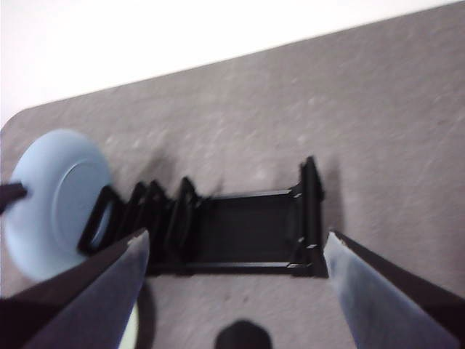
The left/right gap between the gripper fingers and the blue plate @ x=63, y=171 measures 20 cm to the left.
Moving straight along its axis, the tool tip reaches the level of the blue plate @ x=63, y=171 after 25 cm.
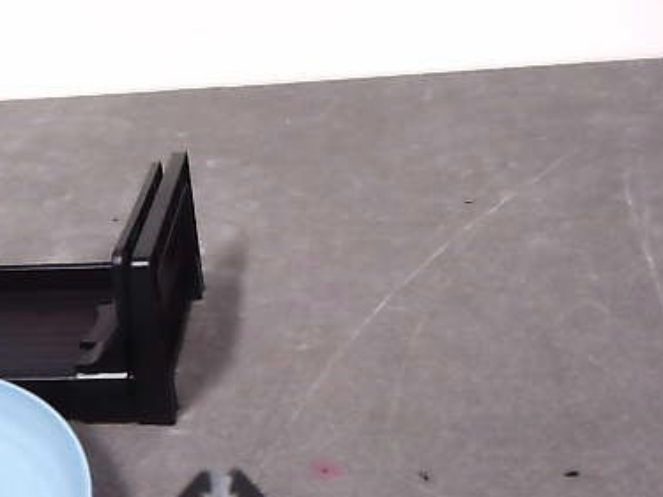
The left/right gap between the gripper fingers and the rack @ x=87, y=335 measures 6 cm to the left.
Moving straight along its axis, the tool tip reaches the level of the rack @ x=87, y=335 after 24 cm.
